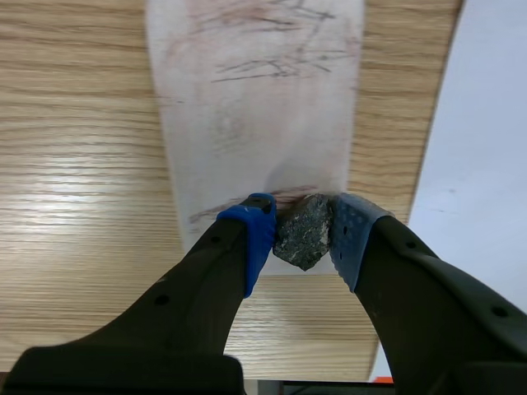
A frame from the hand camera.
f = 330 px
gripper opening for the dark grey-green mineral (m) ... 0.02
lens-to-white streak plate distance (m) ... 0.10
